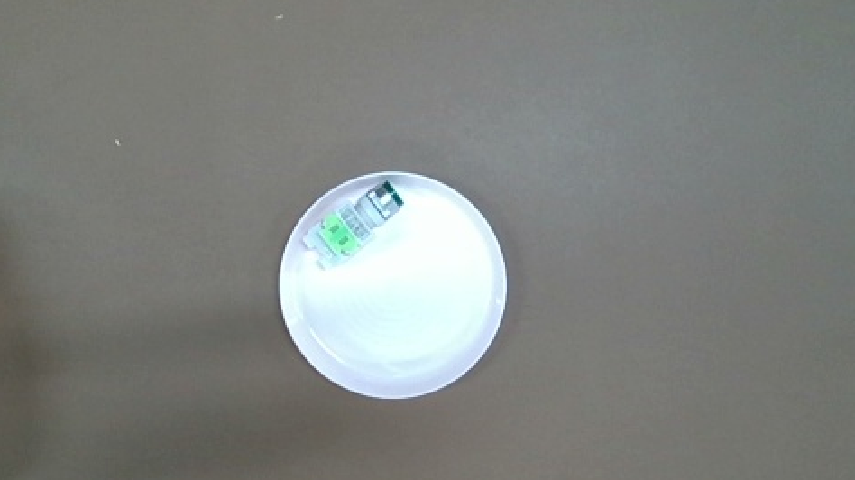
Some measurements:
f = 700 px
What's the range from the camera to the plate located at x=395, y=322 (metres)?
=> About 0.585m
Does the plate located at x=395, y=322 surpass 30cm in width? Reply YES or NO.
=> NO
